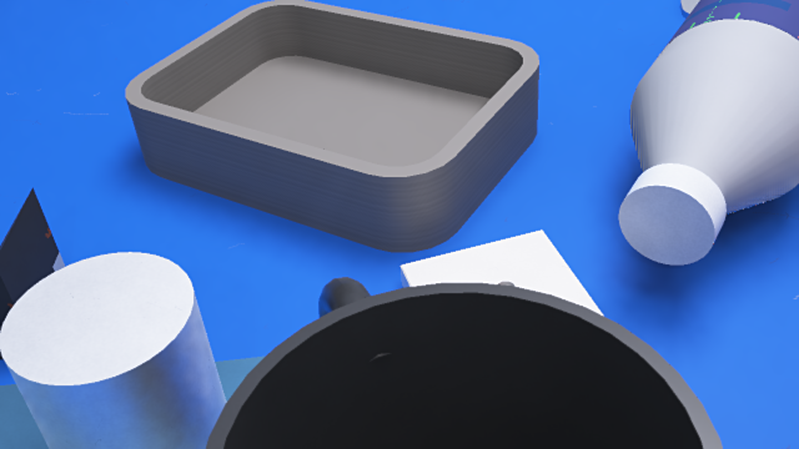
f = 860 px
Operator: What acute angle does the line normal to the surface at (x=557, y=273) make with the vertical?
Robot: 0°
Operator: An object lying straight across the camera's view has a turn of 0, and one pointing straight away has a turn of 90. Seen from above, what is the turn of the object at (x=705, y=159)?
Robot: 59°
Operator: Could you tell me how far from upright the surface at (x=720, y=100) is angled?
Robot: 63°
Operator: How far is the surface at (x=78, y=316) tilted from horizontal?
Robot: 0°
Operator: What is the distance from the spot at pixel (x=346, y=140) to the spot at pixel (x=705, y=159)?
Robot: 16 centimetres
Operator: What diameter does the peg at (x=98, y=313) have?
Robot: 4 centimetres
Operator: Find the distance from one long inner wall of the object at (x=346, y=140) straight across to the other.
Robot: 10 centimetres
